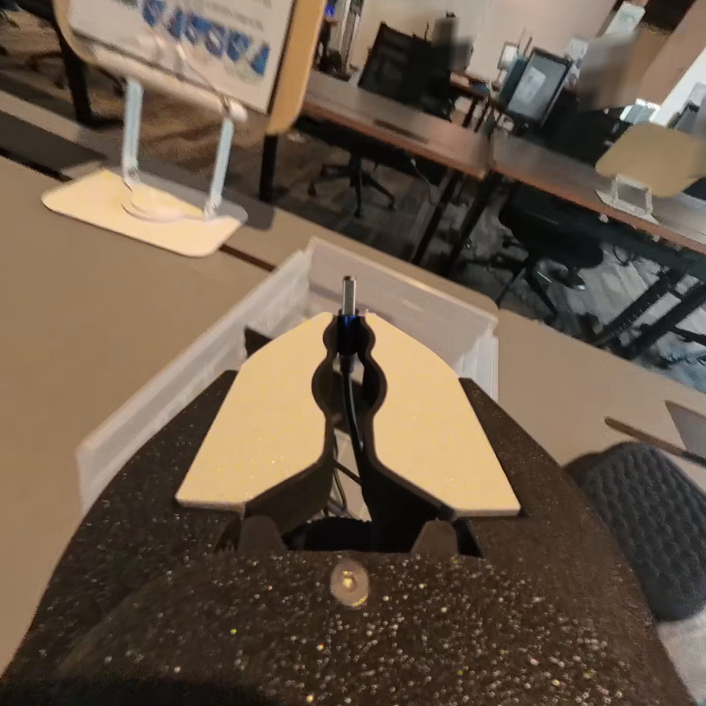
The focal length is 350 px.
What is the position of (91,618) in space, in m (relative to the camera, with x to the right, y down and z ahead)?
(-0.036, 0.037, 0.049)

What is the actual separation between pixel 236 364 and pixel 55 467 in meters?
0.143

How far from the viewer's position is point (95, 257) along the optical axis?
39.8cm

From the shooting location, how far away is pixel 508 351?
1.677ft

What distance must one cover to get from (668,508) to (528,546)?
1.352 feet

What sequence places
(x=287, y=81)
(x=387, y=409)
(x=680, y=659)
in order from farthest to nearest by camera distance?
(x=287, y=81) → (x=680, y=659) → (x=387, y=409)

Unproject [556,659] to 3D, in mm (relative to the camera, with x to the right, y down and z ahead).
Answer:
(26, 38, 46)

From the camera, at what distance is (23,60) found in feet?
8.757

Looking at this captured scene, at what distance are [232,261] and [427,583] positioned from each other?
476 mm

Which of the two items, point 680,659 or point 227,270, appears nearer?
point 680,659

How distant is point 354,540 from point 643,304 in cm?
226.8

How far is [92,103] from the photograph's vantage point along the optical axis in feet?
8.226

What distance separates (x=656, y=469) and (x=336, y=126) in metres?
1.688

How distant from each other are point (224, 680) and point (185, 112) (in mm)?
3799

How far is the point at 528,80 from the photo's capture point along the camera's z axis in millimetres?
1882

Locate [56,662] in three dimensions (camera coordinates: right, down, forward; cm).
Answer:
(-3.8, 3.9, 4.5)

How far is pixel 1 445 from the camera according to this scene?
0.249 m

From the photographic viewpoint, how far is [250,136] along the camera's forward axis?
2.901 metres

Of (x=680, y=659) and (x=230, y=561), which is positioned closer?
(x=230, y=561)

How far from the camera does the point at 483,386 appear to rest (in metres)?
0.297

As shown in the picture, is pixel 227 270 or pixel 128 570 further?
pixel 227 270

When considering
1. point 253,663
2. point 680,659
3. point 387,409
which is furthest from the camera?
point 680,659

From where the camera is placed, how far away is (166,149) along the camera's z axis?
231.9cm
